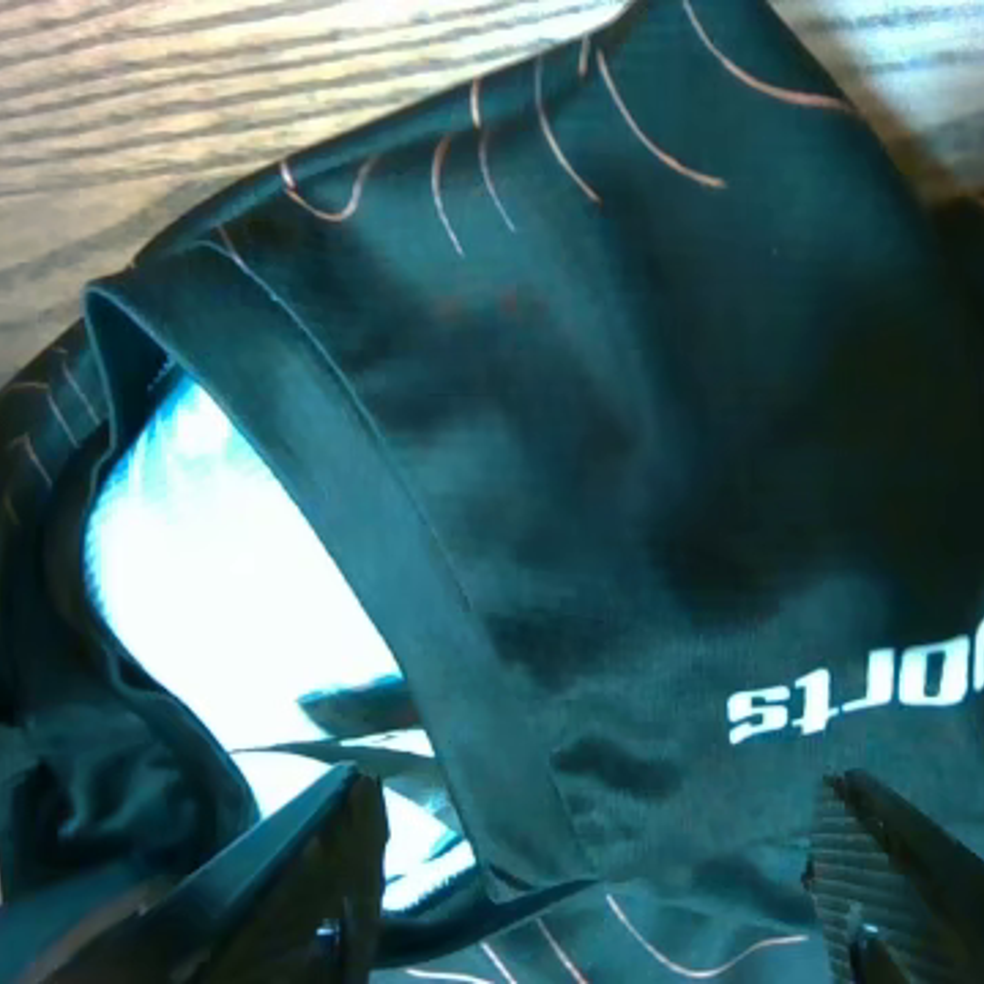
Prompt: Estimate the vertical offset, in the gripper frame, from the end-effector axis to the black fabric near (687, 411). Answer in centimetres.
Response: 3.2 cm up.

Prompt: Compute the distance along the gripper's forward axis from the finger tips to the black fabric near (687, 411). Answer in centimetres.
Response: 3.8 cm.

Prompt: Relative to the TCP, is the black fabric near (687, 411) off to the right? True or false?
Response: True.

